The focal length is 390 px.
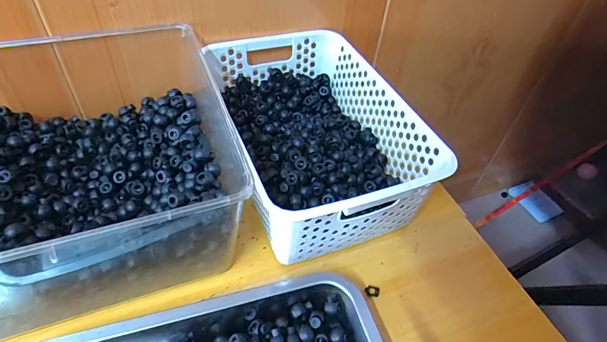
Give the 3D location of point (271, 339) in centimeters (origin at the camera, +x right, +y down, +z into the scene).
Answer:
(-2.9, 14.9, 34.9)

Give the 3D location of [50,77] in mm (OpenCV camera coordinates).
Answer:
(-309, -114, 478)

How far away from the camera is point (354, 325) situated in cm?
35.6

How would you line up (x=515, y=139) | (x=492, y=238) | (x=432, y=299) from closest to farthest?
(x=432, y=299) < (x=515, y=139) < (x=492, y=238)

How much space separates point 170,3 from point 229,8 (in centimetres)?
7.2

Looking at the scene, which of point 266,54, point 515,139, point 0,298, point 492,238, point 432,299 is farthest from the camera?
point 492,238

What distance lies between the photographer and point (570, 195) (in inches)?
45.75

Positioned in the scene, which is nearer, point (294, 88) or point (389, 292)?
point (389, 292)

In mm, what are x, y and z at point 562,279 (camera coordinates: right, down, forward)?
(738, 309, 1119)

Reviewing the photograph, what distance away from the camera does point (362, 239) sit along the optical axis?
1.419 feet

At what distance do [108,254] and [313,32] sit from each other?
38.4 cm

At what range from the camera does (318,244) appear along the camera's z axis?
1.324 ft

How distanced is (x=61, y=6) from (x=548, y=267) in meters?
1.295

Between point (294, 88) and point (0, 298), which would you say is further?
point (294, 88)

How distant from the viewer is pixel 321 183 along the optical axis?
449 mm

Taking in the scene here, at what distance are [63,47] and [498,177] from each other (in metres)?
1.145

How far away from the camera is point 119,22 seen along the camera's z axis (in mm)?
462

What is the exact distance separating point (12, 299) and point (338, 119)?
39.9 centimetres

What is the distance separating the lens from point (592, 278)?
3.431ft

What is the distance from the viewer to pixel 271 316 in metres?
0.376

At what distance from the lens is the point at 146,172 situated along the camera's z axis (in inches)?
17.98

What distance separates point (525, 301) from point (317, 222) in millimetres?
248

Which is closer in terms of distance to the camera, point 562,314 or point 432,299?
point 432,299
